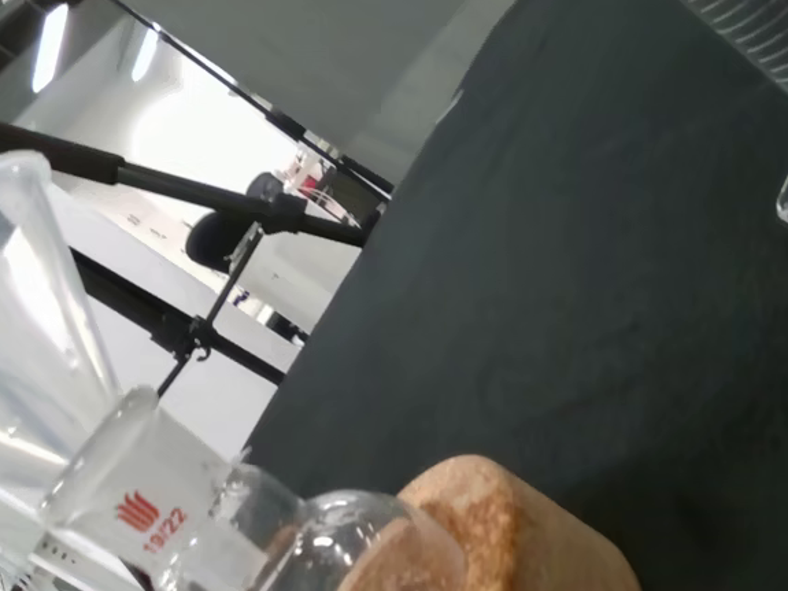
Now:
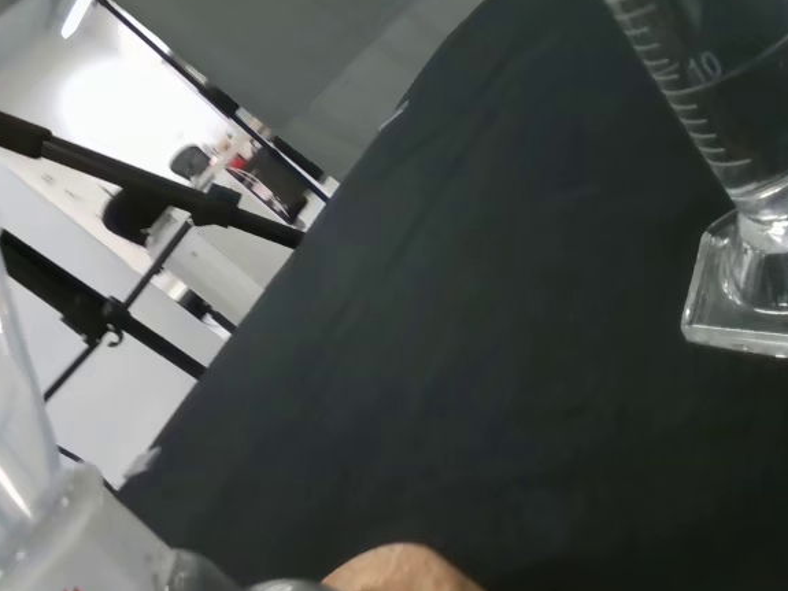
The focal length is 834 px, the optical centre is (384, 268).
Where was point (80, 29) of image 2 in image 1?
[150, 70]
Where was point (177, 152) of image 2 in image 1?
[252, 181]
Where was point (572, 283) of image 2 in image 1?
[622, 216]
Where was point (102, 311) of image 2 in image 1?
[188, 329]
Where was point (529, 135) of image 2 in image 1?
[577, 91]
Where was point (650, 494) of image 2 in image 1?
[704, 391]
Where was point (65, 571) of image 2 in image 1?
[122, 475]
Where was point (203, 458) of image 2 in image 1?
[286, 445]
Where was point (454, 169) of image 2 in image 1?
[507, 139]
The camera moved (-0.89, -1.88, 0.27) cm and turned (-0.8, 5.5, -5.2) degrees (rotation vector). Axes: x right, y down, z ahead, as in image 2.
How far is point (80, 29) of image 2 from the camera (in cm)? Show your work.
In image 1: (150, 70)
Lens distortion: small
Without the rotation = (150, 70) rotated by (0.8, -5.5, 5.2) degrees = (80, 26)
Shift in y = 26 − 29 = -3 px, too small to triangulate
Depth by eye ≈ 559.1 cm
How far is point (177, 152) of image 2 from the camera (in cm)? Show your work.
In image 1: (252, 181)
Lens distortion: small
Without the rotation = (252, 181) rotated by (0.8, -5.5, 5.2) degrees = (177, 152)
Shift in x = 177 − 177 = 0 px, too small to triangulate
Depth by eye ≈ 575.1 cm
